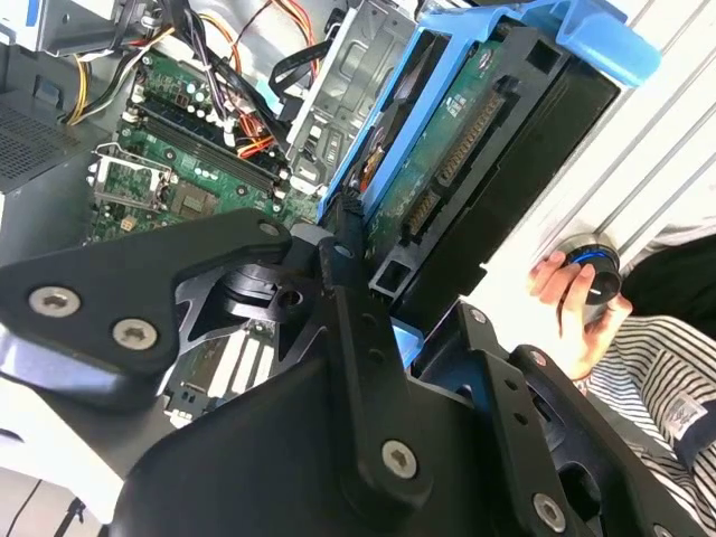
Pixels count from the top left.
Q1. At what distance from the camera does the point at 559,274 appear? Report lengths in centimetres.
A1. 45.9

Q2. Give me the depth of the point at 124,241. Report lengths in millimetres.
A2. 82

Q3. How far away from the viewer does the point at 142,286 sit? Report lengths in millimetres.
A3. 75

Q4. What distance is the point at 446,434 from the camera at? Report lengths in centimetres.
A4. 8.0

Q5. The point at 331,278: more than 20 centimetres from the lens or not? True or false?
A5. false

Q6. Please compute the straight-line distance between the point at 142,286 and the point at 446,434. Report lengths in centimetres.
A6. 5.9

